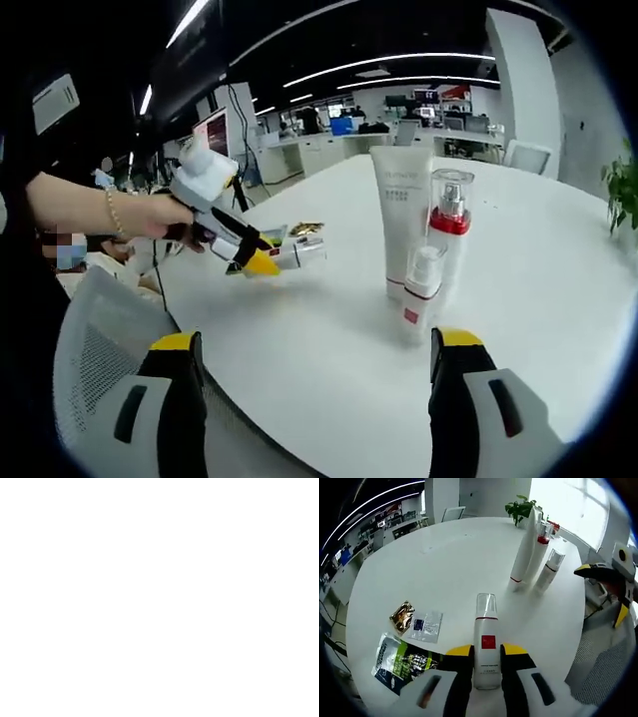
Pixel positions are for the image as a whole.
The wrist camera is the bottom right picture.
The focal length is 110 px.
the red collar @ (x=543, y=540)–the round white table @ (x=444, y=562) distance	28.2 cm.
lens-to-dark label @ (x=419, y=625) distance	17.3 cm.
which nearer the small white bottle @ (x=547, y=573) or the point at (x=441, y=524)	The small white bottle @ (x=547, y=573).
